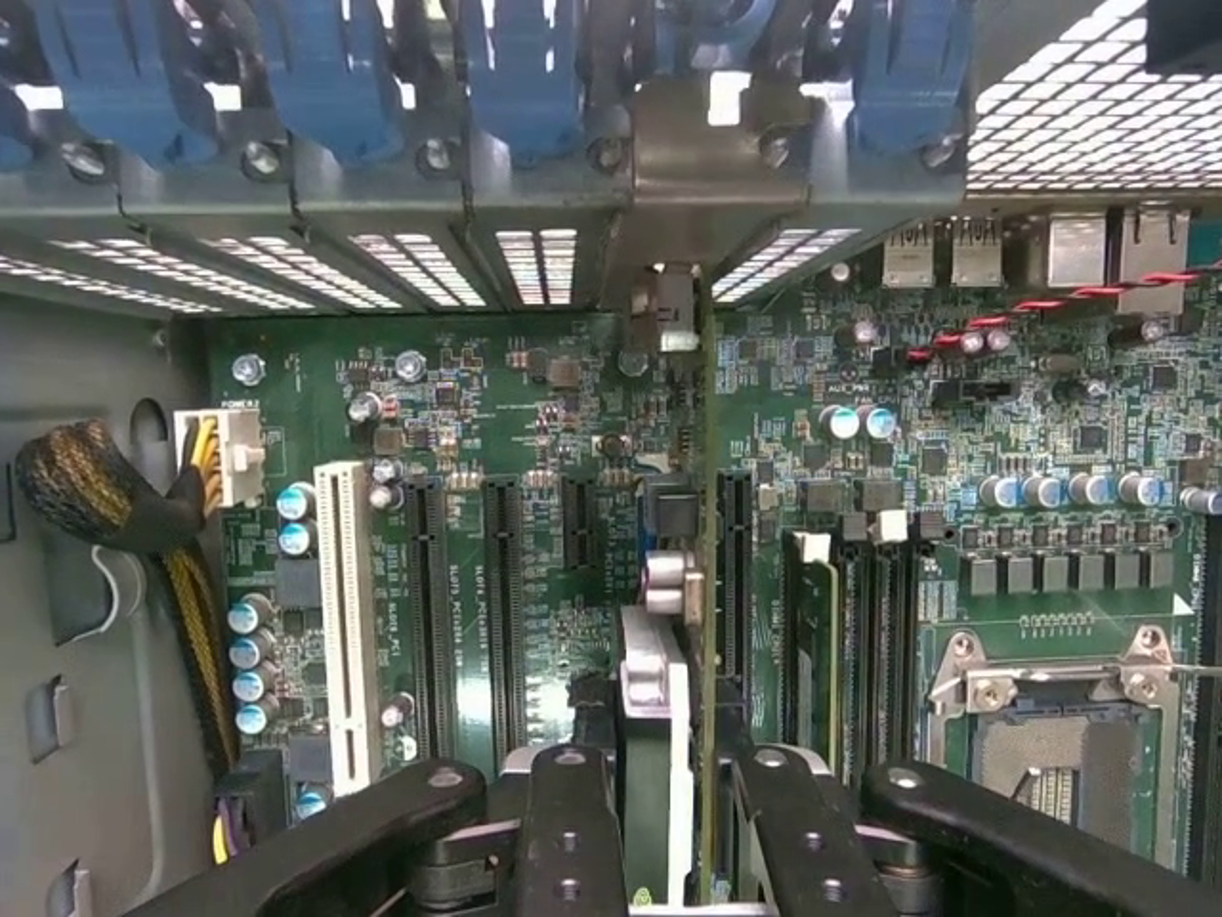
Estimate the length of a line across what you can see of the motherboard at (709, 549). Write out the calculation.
Physical size ≈ 27.4 cm
Edge pixels: (225, 523), (1201, 577)
Size in pixels = √((1201 - 225)² + (577 - 523)²) = 977 px
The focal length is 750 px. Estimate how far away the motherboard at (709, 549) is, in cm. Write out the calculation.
Depth = focal length × physical size / size in pixels = 750 × 27.4 / 977 = 21.0 cm
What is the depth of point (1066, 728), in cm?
21.5
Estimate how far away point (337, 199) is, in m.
0.089
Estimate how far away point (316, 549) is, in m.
0.197
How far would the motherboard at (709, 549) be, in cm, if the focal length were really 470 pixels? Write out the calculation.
Depth = focal length × physical size / size in pixels = 470 × 27.4 / 977 = 13.2 cm
